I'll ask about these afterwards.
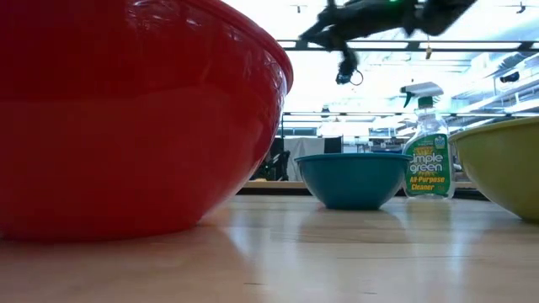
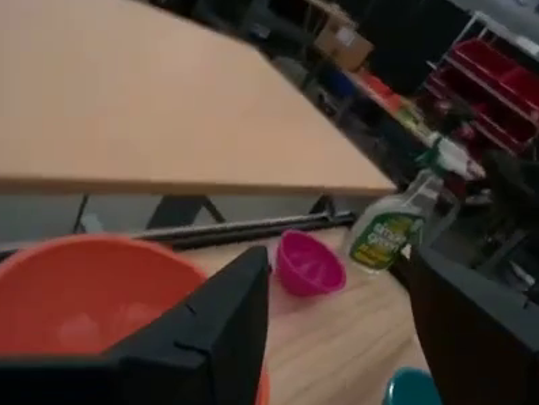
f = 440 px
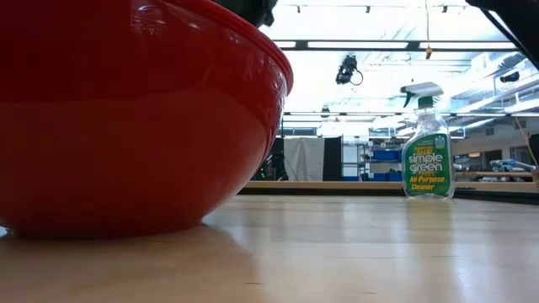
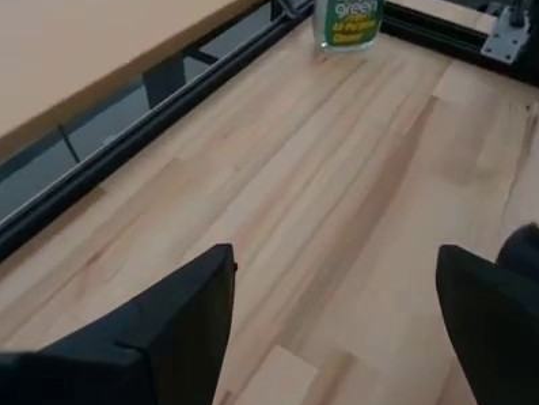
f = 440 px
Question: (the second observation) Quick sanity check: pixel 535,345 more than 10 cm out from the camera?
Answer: No

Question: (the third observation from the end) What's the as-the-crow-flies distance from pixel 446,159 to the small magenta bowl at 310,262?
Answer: My estimate is 28.4 cm.

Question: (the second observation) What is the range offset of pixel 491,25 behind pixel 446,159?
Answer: Close to 406.6 cm.

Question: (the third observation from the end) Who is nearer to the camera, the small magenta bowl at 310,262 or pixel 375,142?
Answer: The small magenta bowl at 310,262 is in front.

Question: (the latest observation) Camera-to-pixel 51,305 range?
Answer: I'd estimate 40.0 cm.

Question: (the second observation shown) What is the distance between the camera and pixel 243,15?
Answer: Close to 413.6 cm.

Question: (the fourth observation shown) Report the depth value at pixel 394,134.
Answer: Estimated at 56.0 cm.

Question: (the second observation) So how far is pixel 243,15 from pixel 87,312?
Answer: Around 416.7 cm.

